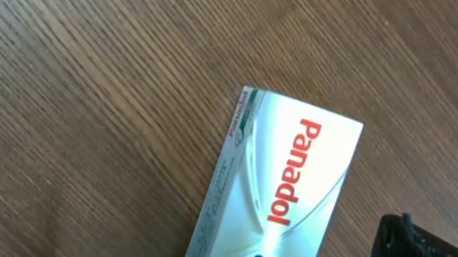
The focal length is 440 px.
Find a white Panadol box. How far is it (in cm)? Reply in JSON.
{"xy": [289, 146], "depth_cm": 19.0}
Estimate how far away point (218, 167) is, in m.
0.206
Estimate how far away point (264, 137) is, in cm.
18.7
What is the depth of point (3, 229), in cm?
19.4
